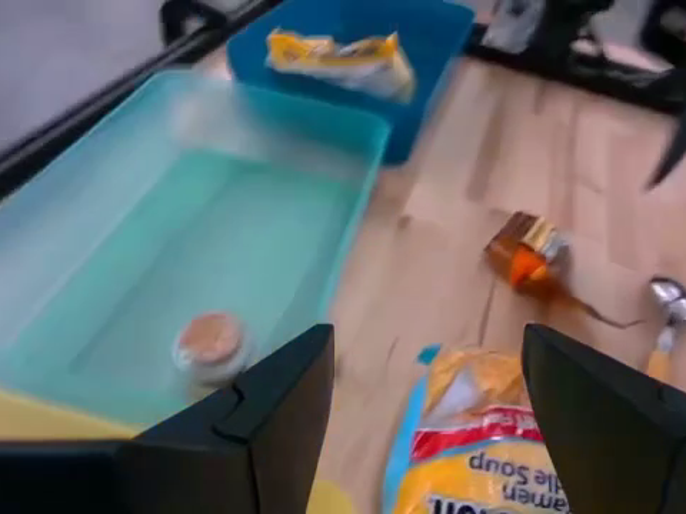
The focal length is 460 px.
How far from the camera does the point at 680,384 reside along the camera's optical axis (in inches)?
11.49

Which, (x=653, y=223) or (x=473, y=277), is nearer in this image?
(x=473, y=277)

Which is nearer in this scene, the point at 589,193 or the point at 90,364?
the point at 90,364

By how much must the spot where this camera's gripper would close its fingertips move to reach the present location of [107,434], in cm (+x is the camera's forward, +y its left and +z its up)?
(9.1, 11.7, -5.3)

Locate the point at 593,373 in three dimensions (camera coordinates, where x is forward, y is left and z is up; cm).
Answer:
(7.4, -4.2, -2.0)

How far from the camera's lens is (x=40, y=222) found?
300mm

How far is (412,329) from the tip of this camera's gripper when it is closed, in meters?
0.207

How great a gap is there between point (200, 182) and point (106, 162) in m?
0.071

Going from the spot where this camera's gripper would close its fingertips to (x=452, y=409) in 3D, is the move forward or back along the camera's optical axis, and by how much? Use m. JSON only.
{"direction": "forward", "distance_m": 0.119}

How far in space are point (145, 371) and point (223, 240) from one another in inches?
4.34

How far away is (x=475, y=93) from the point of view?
1.742ft

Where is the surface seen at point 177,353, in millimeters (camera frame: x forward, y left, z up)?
(227, 77, -46)

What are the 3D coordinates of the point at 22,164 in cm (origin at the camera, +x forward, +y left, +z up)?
(36.9, 23.8, 6.9)

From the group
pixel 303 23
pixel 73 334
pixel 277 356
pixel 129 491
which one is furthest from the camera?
pixel 303 23

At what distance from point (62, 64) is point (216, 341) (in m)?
2.377

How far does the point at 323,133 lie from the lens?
378mm

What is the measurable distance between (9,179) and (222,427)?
1.260 ft

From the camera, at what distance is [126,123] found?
1.145 ft

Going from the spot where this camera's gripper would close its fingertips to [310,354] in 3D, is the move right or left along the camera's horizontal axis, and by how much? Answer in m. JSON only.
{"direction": "left", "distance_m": 0.027}

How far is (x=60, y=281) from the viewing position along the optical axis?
0.317 meters

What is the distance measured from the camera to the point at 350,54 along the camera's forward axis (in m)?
0.380

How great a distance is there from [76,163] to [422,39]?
16.84 inches

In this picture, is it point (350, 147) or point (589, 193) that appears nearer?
point (350, 147)

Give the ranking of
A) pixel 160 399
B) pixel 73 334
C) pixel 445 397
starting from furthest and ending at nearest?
pixel 73 334
pixel 160 399
pixel 445 397

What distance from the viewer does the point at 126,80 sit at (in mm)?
450

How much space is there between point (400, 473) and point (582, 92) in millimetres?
535

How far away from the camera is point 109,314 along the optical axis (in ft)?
0.998
